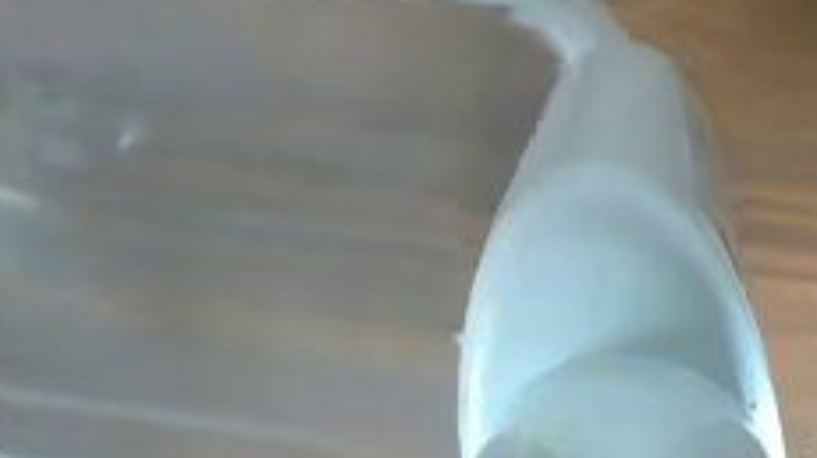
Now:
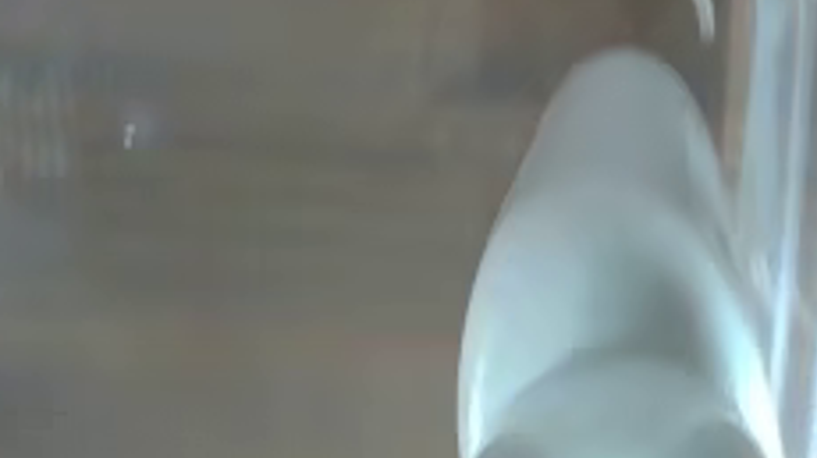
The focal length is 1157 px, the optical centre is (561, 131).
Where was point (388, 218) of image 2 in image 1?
[321, 224]
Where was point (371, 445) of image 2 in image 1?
[298, 410]
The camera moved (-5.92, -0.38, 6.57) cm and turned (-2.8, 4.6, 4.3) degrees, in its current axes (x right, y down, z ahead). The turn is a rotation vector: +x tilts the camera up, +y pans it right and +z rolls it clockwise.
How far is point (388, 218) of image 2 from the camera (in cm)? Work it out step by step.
Same point in image 1: (321, 224)
Lens distortion: small
Without the rotation = (321, 224) rotated by (2.8, -4.6, -4.3) degrees = (229, 190)
Parallax in x = 229 - 388 = -159 px
Pixels from centre = 229 - 561 = -332 px
Depth = (focal length × move right - pixels from centre × move ahead) / parallax = (1157 × (-5.92) - (-332) × 6.57) / (-159) = (-6849.44 - (-2181.24)) / (-159) = -4668.2 / (-159) = 29.4 cm
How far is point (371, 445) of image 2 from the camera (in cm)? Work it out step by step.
Same point in image 1: (298, 410)
Lens distortion: small
Without the rotation = (298, 410) rotated by (2.8, -4.6, -4.3) degrees = (222, 379)
Parallax in x = 222 - 371 = -149 px
Pixels from centre = 222 - 561 = -339 px
Depth = (focal length × move right - pixels from centre × move ahead) / parallax = (1157 × (-5.92) - (-339) × 6.57) / (-149) = (-6849.44 - (-2227.23)) / (-149) = -4622.21 / (-149) = 31.0 cm
